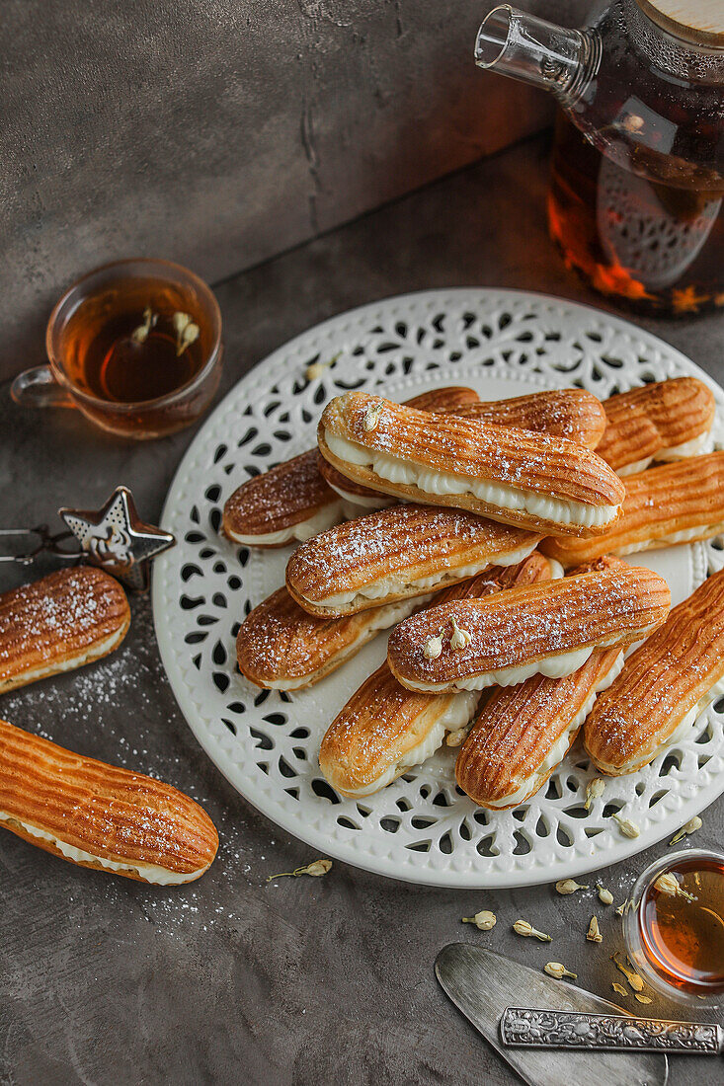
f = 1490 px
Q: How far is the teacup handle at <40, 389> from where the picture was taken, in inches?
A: approximately 25.8 inches
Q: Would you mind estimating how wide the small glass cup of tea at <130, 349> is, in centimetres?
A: approximately 7.8 centimetres
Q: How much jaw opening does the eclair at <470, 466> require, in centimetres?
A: approximately 3.4 centimetres
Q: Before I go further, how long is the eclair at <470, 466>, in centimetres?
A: approximately 12.1 centimetres
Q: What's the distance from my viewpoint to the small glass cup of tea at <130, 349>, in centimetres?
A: approximately 65.6 centimetres
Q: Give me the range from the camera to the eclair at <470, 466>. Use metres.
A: approximately 0.578 metres
